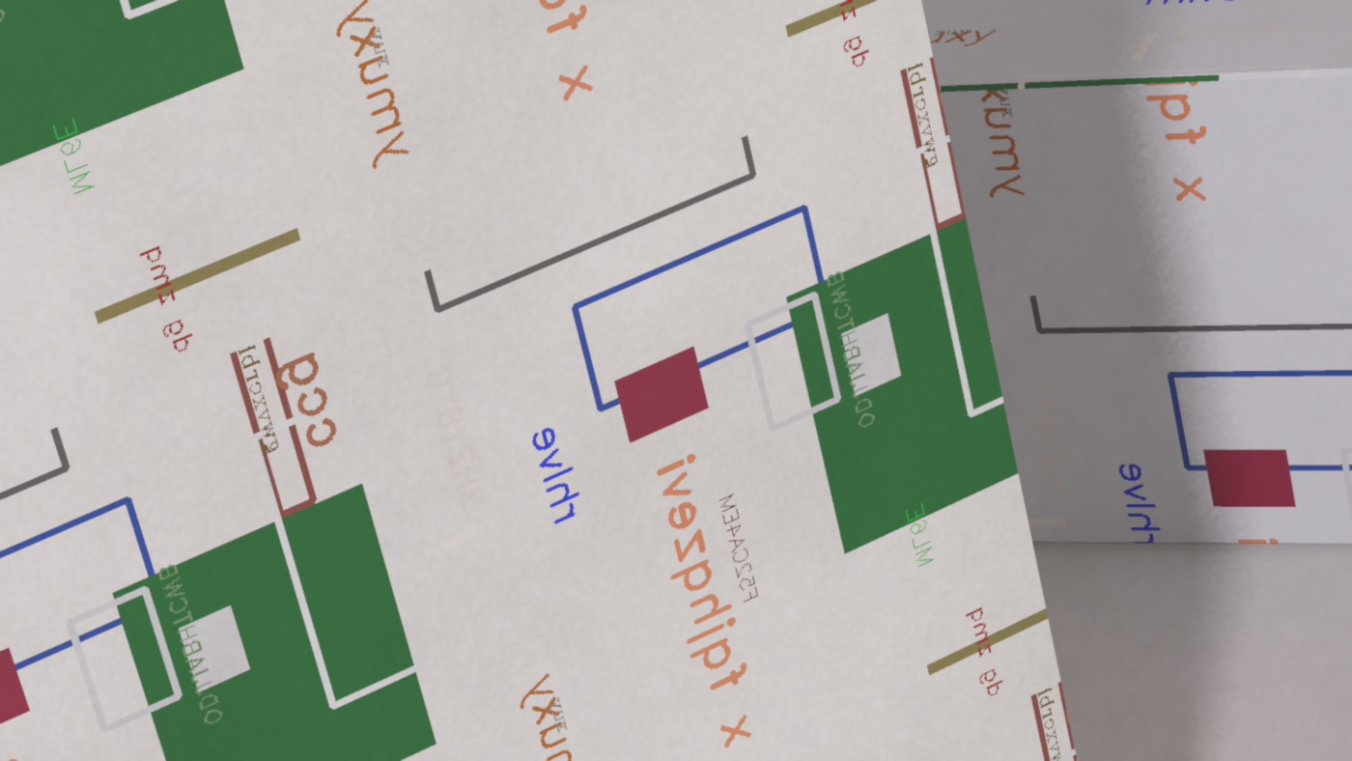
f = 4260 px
far object point (x=1253, y=345) vs point (x=18, y=643): point (x=1253, y=345)
point (x=952, y=663) camera range: 471 mm
dist point (x=18, y=643) to point (x=1253, y=345): 245 mm
